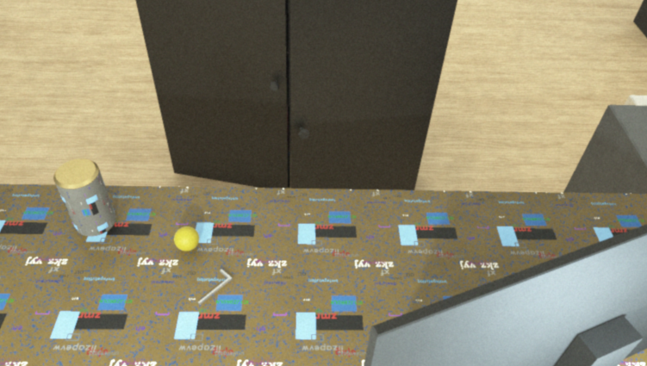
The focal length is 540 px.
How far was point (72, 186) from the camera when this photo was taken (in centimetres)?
81.7

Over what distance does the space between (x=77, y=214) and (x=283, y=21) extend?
0.78 meters

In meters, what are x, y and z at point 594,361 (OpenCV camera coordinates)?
(0.243, 0.159, 0.482)

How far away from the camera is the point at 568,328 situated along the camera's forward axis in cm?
47.2

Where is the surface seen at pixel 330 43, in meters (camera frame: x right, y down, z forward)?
(0.016, -0.322, 1.250)

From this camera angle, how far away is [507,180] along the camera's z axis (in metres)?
1.95

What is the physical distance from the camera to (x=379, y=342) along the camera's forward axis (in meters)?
0.33

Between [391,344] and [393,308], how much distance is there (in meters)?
0.50

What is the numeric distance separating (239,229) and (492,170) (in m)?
1.32

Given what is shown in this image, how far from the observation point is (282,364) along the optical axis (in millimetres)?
758

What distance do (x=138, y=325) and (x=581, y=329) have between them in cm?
59.3

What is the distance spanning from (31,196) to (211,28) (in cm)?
70.4

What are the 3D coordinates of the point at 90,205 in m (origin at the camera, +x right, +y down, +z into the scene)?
(-0.366, 0.035, 0.851)

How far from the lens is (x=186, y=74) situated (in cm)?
159.2

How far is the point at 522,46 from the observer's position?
260.6 centimetres

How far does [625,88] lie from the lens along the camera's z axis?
7.856ft

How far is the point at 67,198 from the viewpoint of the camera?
834 mm

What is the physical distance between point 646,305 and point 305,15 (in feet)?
2.91
